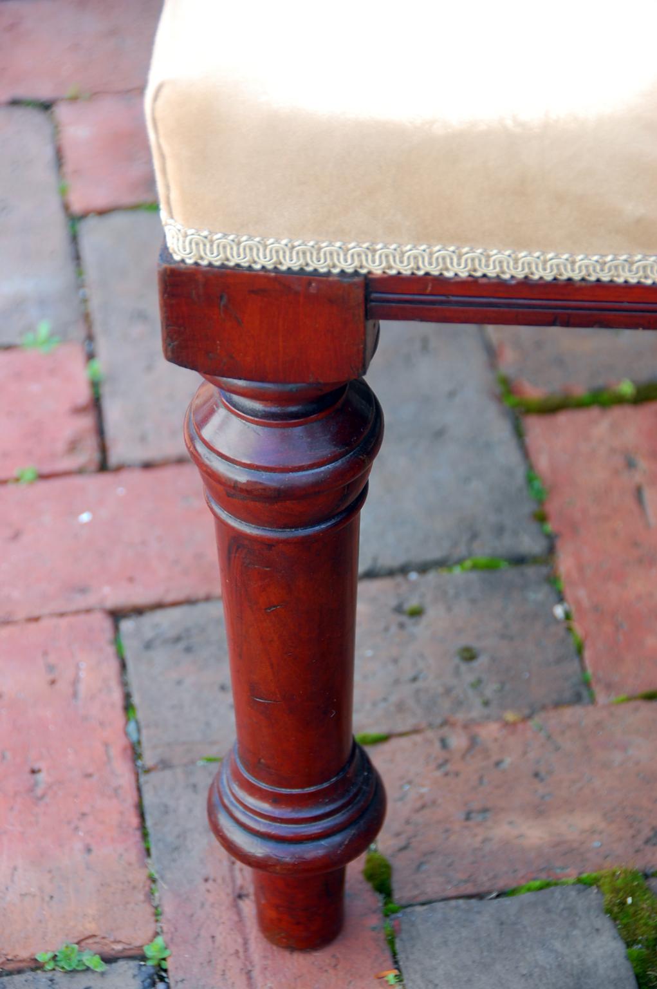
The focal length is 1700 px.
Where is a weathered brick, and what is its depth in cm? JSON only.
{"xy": [385, 662], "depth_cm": 79.0}
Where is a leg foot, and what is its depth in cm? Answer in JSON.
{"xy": [299, 908], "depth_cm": 66.4}
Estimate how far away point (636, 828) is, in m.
0.73
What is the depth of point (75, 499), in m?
0.86
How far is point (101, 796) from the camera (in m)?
0.74
